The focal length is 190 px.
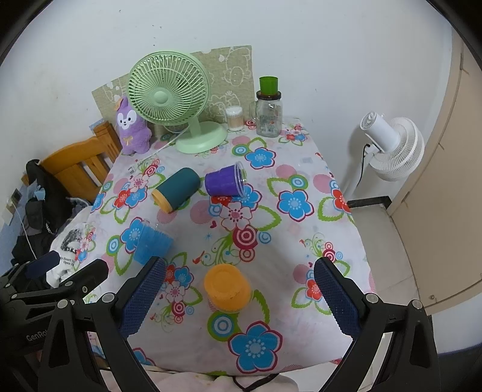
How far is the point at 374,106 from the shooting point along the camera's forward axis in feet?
1.862

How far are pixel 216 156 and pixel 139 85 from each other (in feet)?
0.984

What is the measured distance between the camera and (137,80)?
12.20 inches

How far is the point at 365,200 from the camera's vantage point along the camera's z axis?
3.825 ft

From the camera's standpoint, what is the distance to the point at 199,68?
32.2 cm

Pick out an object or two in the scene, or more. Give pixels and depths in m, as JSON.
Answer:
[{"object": "orange cup", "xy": [227, 288], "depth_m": 0.232}]

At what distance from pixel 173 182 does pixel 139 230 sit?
142mm

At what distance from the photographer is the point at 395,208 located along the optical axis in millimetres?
1029

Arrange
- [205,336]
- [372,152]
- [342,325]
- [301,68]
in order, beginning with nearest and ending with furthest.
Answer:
1. [342,325]
2. [205,336]
3. [301,68]
4. [372,152]

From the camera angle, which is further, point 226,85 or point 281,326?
point 226,85

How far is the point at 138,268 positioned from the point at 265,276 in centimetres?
26.1

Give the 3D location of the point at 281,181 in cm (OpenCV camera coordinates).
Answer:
(10.2, -6.0, 44.1)

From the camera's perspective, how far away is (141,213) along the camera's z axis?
42.9 cm

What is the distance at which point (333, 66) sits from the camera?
0.462 metres

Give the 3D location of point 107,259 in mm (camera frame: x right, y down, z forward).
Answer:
(-322, 131, 354)

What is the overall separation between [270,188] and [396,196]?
4.007ft

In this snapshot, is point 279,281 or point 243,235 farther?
point 243,235

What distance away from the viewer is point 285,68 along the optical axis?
1.608 ft
